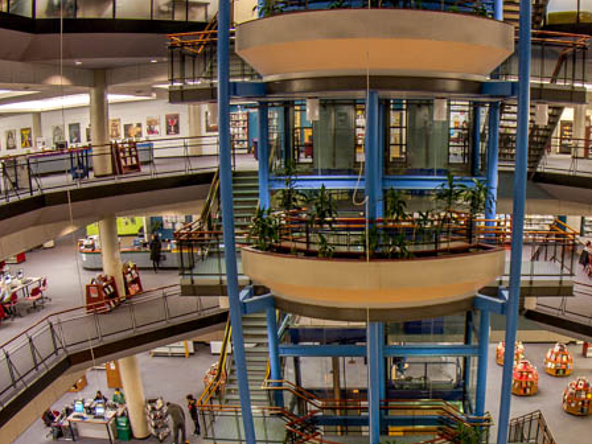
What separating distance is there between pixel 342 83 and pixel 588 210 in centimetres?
1188

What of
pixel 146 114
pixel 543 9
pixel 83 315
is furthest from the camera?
pixel 146 114

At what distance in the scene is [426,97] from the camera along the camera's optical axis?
10.9m

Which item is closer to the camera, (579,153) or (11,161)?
(11,161)

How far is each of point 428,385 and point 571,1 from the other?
13.0 meters

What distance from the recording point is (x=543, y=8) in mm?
16941

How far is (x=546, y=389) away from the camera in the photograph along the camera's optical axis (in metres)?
22.6

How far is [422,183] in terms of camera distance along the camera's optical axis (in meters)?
13.6

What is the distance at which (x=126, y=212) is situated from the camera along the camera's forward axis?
65.9 feet

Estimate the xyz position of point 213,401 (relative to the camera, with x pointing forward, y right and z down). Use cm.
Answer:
(1514, -198, 449)

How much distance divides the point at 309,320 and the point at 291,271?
609 cm

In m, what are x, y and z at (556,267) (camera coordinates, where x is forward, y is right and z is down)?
(14.32, 6.49, 1.13)

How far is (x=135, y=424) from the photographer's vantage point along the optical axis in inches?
826

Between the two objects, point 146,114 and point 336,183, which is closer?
point 336,183

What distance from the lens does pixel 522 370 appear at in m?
22.5

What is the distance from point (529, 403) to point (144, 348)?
13922mm

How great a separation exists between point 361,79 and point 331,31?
120 centimetres

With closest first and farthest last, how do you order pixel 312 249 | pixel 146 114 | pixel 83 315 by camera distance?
pixel 312 249, pixel 83 315, pixel 146 114

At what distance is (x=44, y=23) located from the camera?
1917 cm

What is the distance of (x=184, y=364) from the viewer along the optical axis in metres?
27.0

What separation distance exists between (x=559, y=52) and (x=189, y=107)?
21982 millimetres

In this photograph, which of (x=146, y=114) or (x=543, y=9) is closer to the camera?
(x=543, y=9)

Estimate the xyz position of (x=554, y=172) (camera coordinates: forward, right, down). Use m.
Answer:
(18.41, 8.12, -1.53)
